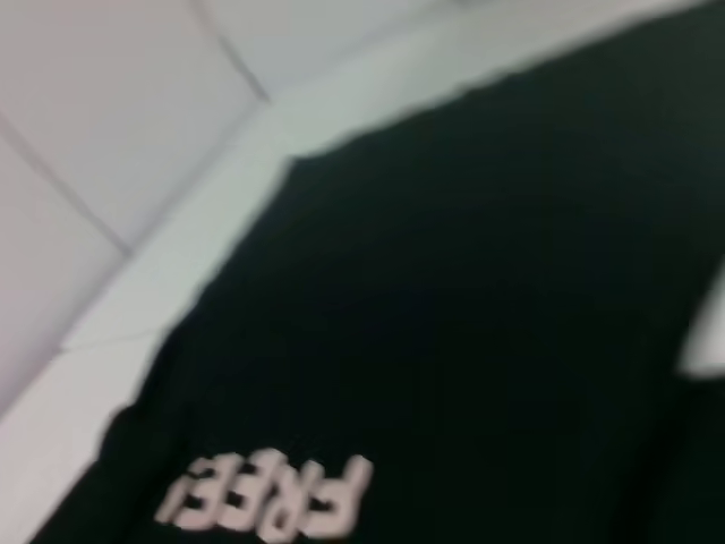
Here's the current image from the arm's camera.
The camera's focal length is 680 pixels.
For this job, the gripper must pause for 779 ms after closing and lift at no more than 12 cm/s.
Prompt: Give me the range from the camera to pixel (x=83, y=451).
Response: about 24.4 inches

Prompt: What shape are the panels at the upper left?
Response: Flat and rectangular

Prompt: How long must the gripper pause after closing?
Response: The gripper must pause for 779 ms after closing.

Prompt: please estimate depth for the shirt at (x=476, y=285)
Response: about 17.9 inches

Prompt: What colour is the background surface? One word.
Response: White

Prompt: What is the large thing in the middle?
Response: It is a piece of black fabric that looks like a shirt.

